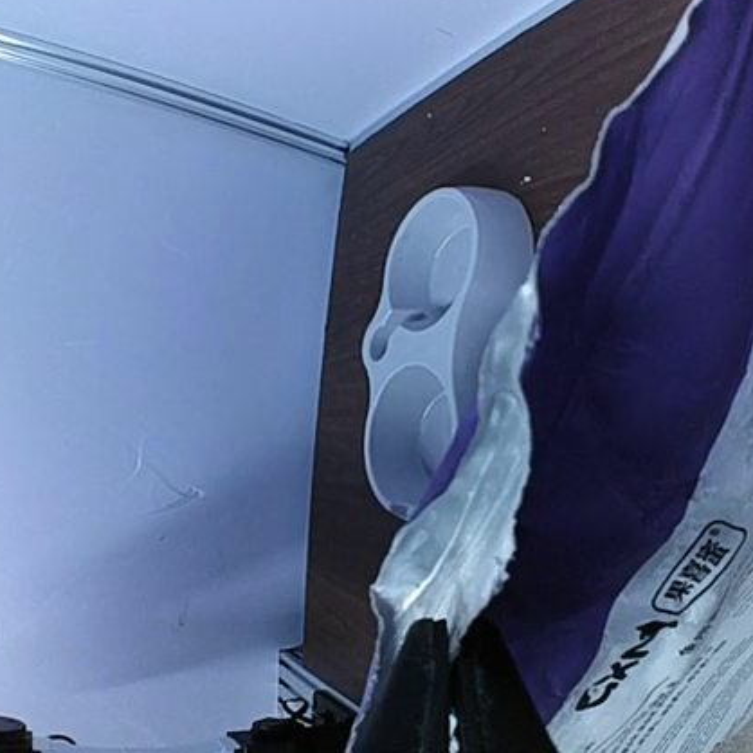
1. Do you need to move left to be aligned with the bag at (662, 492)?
No.
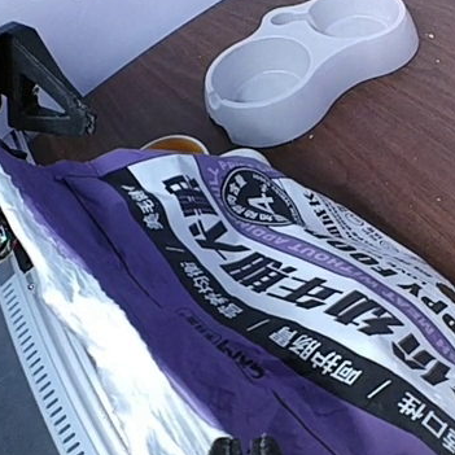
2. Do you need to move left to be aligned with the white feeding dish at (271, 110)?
No.
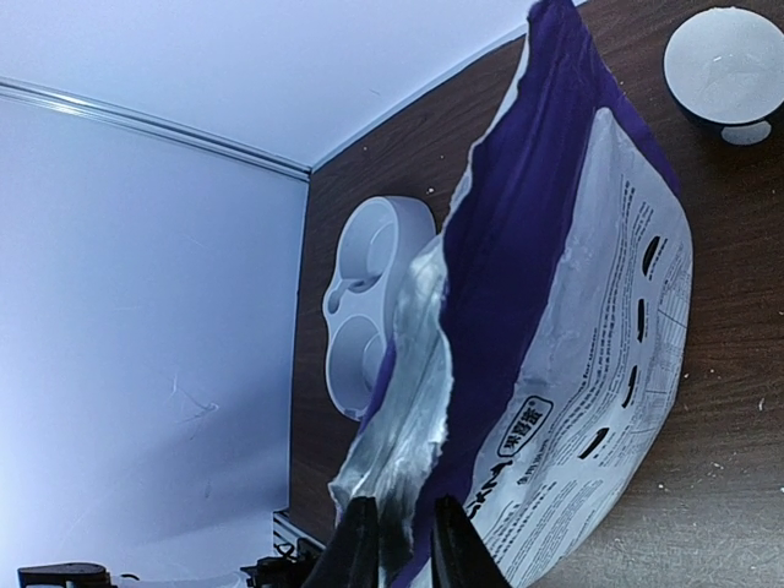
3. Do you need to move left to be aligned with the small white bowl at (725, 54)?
No.
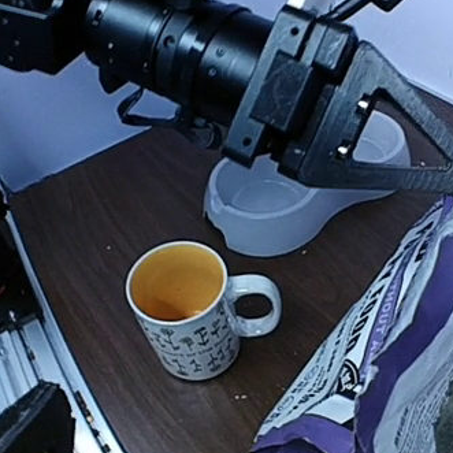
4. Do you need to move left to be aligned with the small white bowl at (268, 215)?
No.
